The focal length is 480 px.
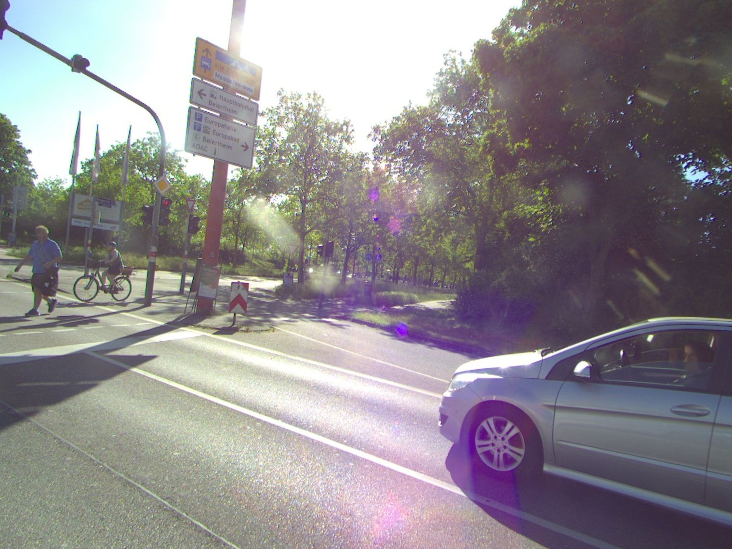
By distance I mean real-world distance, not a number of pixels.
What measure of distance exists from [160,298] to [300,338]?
7.95 metres

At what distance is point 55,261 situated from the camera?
32.7ft

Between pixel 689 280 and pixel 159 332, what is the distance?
14.3m

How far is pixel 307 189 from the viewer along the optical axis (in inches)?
1467

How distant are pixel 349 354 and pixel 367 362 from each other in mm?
764

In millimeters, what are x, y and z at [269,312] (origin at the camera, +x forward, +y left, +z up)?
(17200, 3483, -1332)

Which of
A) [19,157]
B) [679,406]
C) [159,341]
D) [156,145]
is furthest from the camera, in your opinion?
[19,157]

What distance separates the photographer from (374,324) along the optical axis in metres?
16.5

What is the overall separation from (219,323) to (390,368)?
5.43 m

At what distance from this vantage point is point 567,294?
1527 centimetres

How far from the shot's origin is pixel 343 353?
10.1 metres

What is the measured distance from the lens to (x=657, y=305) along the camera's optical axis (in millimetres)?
12938

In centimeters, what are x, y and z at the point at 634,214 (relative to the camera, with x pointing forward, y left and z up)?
(1121, -642, 138)

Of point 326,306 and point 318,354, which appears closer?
point 318,354

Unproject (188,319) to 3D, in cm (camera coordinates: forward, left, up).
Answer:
(1258, 464, -113)

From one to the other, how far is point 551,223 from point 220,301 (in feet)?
41.0

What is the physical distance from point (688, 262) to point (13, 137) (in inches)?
2597

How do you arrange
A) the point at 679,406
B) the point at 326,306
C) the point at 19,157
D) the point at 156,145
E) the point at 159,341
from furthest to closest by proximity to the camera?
the point at 19,157 → the point at 156,145 → the point at 326,306 → the point at 159,341 → the point at 679,406

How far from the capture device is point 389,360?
387 inches

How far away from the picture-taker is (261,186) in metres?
33.5

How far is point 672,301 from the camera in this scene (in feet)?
41.0

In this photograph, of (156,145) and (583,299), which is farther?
(156,145)

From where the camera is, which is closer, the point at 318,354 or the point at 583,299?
the point at 318,354
